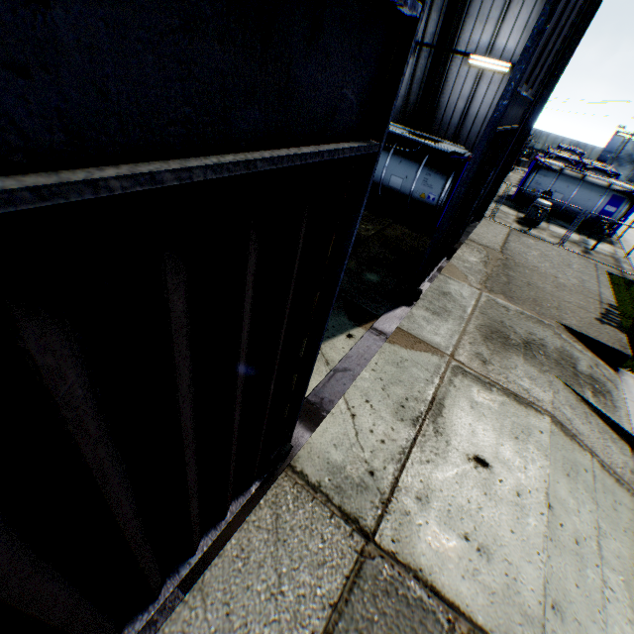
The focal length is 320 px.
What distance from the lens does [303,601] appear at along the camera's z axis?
365cm

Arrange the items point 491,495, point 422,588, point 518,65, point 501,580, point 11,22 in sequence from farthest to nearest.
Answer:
point 518,65 → point 491,495 → point 501,580 → point 422,588 → point 11,22

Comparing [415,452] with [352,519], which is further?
[415,452]

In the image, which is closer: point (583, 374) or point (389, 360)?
point (389, 360)

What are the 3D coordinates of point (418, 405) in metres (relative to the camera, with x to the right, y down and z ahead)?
(1.99, 1.74, 6.23)

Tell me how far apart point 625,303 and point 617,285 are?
2.18m

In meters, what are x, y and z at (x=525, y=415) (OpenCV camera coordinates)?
(4.36, 2.06, 6.63)

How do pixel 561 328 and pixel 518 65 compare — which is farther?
pixel 561 328

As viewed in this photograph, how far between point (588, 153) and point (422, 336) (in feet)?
231

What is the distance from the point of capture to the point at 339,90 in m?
1.63

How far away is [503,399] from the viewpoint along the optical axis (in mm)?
6855

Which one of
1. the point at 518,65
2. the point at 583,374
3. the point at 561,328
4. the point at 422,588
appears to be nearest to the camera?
the point at 422,588

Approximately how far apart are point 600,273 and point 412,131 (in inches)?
423

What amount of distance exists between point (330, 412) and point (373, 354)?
1.90 m

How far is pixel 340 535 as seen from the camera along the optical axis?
4238 millimetres

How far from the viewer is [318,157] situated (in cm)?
164

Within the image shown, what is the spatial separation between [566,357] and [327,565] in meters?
8.55

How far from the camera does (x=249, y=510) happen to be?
419 cm

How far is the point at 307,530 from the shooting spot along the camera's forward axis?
4.20 meters

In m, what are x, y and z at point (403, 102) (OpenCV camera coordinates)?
(4.24, -10.49, 15.51)

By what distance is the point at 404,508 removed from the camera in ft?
15.4

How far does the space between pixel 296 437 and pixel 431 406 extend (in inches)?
112

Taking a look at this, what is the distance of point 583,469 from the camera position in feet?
20.4
